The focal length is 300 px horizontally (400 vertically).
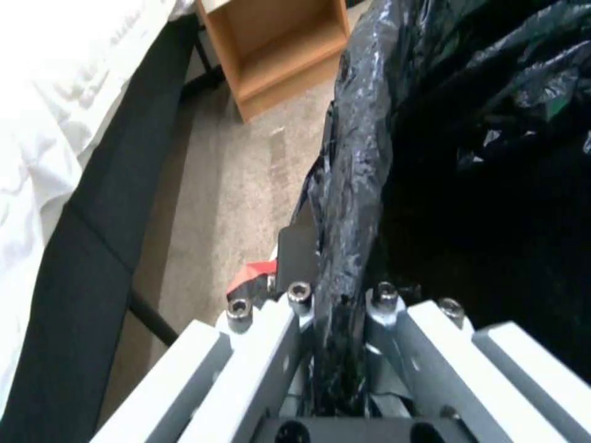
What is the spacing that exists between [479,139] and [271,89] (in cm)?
88.7

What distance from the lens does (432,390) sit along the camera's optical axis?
0.076 metres

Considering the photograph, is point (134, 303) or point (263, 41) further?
point (263, 41)

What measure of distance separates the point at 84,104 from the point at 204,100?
914 millimetres

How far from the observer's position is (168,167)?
1.050m

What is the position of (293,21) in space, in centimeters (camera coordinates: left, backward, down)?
(0.2, -117.1, -58.5)

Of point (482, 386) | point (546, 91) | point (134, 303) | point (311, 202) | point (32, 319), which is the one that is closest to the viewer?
point (482, 386)

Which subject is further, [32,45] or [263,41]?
[263,41]

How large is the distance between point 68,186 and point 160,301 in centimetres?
41.5

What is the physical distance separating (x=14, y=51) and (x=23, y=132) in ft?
0.245

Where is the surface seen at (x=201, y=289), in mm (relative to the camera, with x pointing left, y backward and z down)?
(207, -673, 116)

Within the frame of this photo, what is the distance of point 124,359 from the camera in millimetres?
638

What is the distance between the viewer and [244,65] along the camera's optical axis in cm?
113.1

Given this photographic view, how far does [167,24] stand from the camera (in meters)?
0.852

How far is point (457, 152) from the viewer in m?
0.179

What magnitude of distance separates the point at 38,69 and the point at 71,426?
286 millimetres

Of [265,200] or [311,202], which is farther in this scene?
[265,200]

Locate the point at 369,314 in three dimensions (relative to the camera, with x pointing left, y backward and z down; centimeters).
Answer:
(-2.3, -9.2, 2.2)

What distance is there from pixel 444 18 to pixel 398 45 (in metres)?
0.039

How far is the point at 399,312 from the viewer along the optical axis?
0.091 m

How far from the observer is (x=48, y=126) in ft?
0.988

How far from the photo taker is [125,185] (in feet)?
1.625

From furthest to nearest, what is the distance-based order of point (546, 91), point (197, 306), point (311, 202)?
point (197, 306), point (546, 91), point (311, 202)
